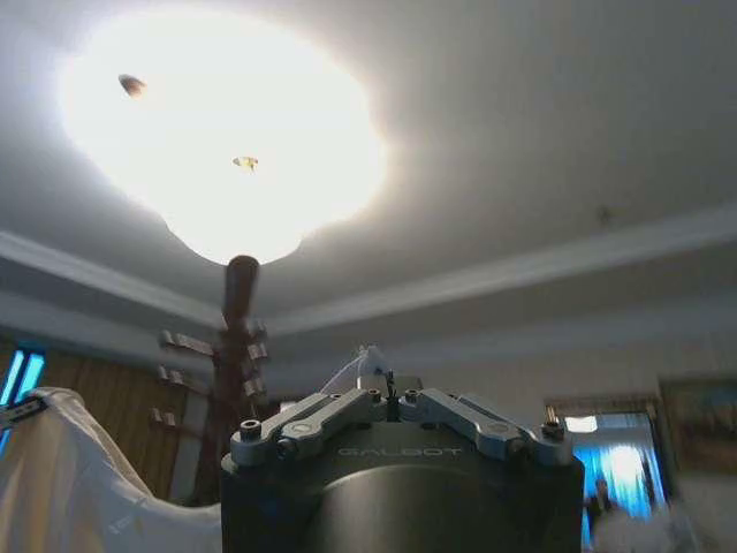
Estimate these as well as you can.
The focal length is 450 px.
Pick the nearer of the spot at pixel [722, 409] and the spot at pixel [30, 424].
spot at pixel [30, 424]
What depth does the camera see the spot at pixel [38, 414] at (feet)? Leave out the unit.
1.6
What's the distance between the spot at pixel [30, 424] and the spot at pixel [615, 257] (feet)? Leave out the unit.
8.5
